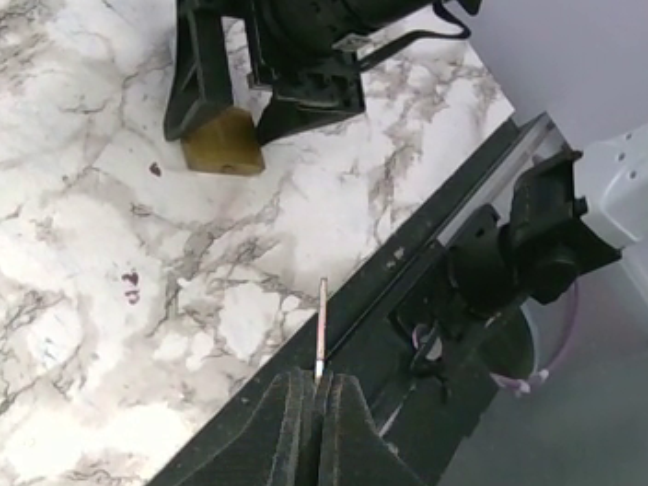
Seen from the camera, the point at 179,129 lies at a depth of 0.46 meters.
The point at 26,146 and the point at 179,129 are 0.09 meters apart.
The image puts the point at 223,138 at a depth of 0.49 meters.
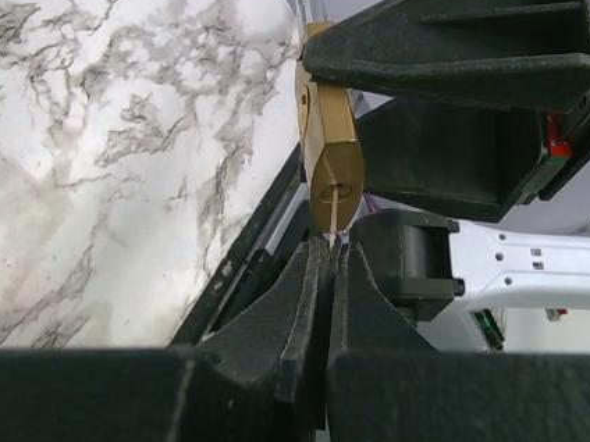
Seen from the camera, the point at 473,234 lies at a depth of 0.39 meters.
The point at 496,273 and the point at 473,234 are 0.03 meters apart.
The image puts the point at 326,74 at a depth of 0.15 meters.
